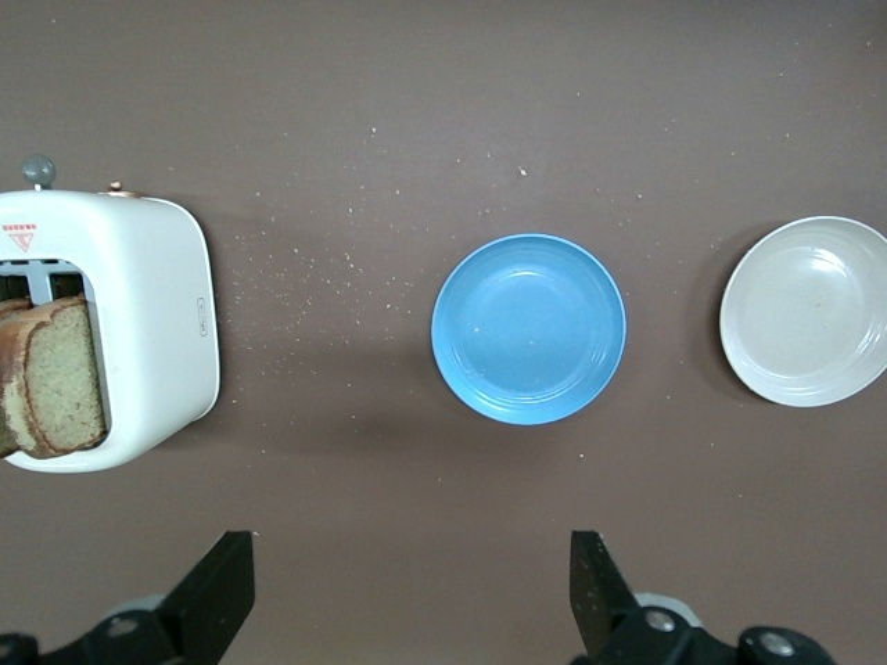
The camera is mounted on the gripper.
distance camera to the blue plate = 563 mm
the blue plate_width = 198 mm
the bread slice seen at (50, 398) distance from viewpoint = 364 mm
